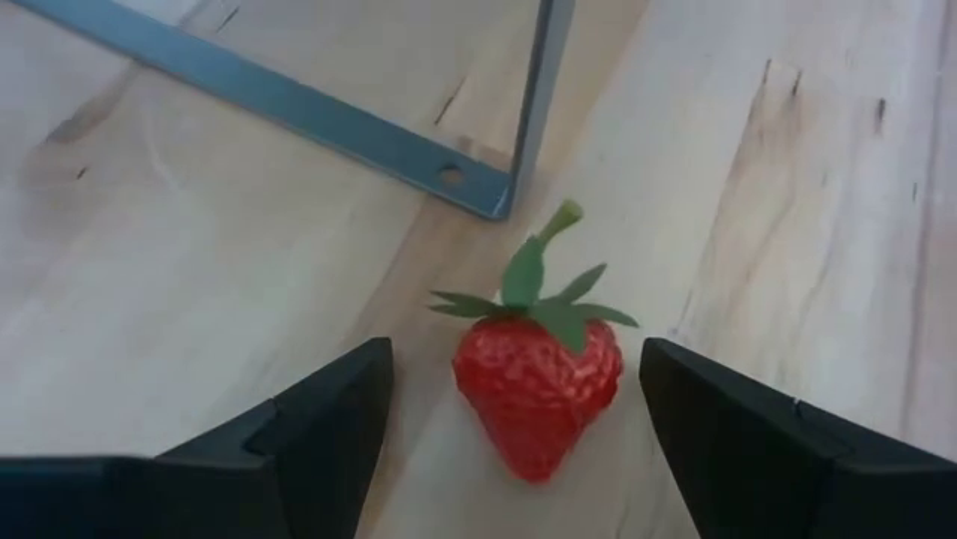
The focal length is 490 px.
<question>whats the distance to the strawberry from the gripper fingers
Give it in inches. Leave out the unit.</question>
<answer>0.6</answer>
